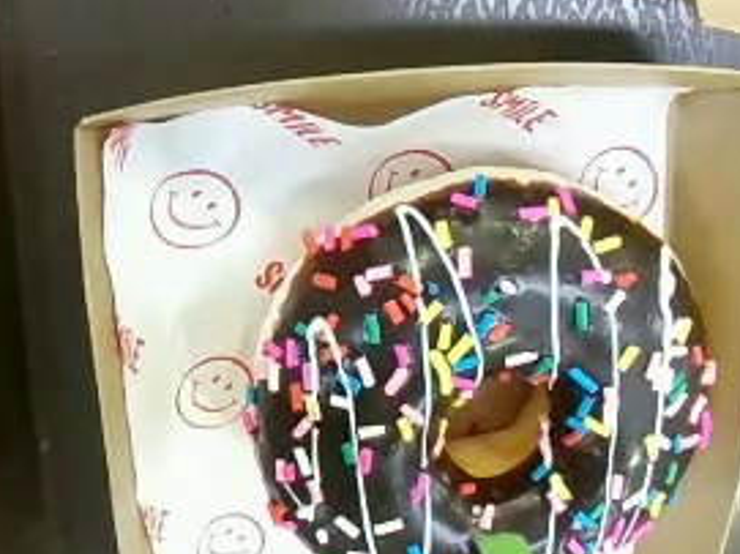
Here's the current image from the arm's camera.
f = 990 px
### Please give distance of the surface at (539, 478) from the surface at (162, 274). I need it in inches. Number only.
3

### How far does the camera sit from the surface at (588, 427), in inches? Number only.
7

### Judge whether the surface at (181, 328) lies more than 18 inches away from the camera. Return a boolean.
false

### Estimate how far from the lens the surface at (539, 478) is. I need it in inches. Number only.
8

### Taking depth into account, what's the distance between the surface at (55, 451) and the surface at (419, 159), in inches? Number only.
4

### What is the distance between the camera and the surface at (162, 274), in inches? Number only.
8

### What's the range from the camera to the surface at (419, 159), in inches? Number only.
7

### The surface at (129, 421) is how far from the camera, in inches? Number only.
8

